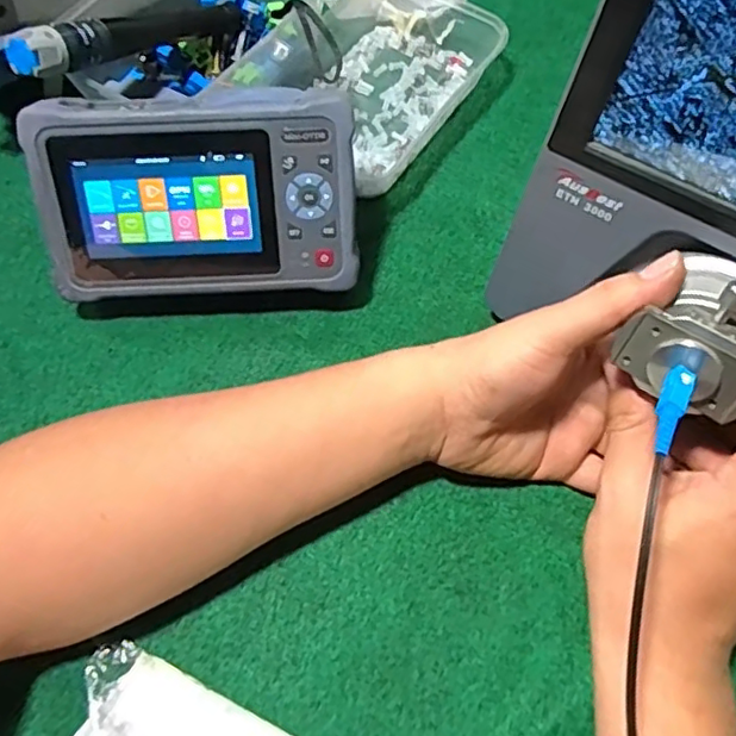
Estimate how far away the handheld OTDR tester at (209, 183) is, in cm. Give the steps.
Edge pixels: (33, 199), (355, 187)
Real size ≈ 18.2 cm
Apparent size = √((355 − 33)² + (199 − 187)²) = 322 px
Focal length ≈ 680 px
Depth = focal length × real size / apparent size = 680 × 18.2 / 322 = 38.4 cm
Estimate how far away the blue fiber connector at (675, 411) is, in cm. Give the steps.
Edge pixels: (685, 366), (657, 455)
Real size ≈ 3.5 cm
Apparent size = √((685 − 657)² + (455 − 366)²) = 93 px
Depth = focal length × real size / apparent size = 680 × 3.5 / 93 = 25.6 cm
